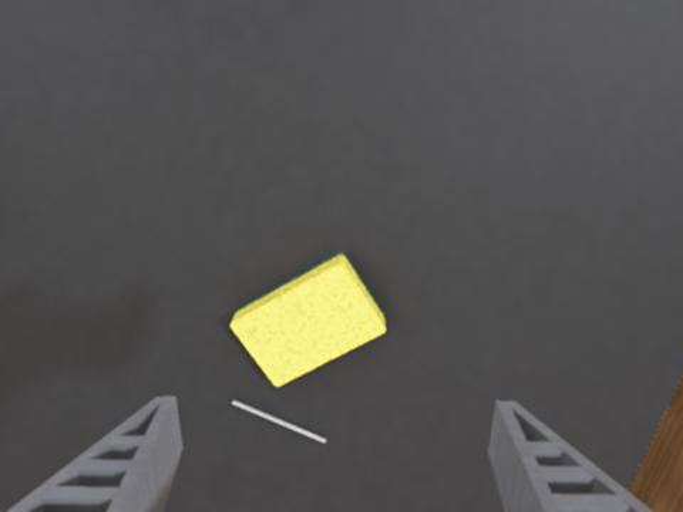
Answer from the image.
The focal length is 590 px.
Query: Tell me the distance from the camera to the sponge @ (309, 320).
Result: 41.6 cm.
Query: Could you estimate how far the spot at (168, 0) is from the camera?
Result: 36.4 cm.
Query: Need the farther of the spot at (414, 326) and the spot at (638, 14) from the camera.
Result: The spot at (414, 326).
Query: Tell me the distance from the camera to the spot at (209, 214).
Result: 41.6 cm.
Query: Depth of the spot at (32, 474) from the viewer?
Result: 50.9 cm.
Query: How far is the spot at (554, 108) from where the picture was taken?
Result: 38.3 cm.
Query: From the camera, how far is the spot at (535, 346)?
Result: 44.9 cm.
